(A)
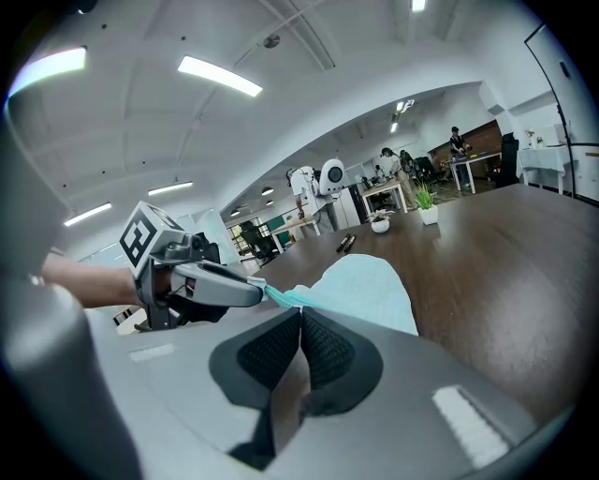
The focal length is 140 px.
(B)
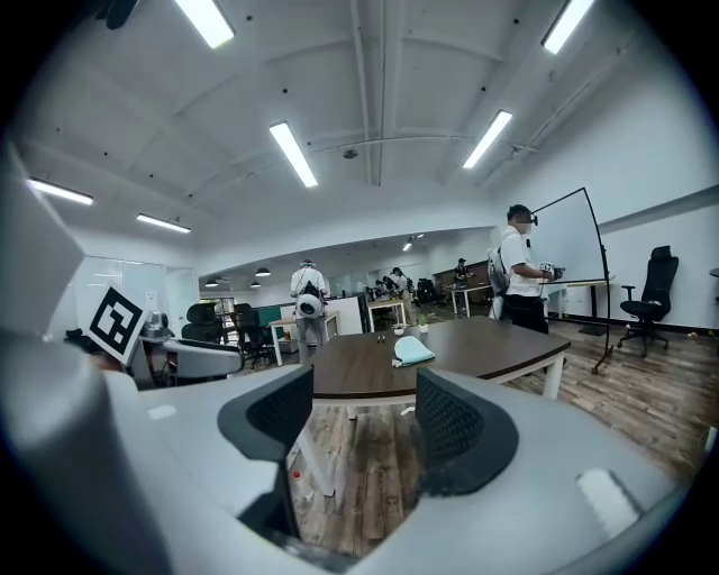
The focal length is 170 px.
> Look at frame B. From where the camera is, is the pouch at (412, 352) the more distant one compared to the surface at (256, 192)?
no
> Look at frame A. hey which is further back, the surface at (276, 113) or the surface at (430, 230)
surface at (276, 113)
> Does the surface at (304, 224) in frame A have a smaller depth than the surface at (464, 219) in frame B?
yes
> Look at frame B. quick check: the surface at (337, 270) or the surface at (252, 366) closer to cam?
surface at (252, 366)
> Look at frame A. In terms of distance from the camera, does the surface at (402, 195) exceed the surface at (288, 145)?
no
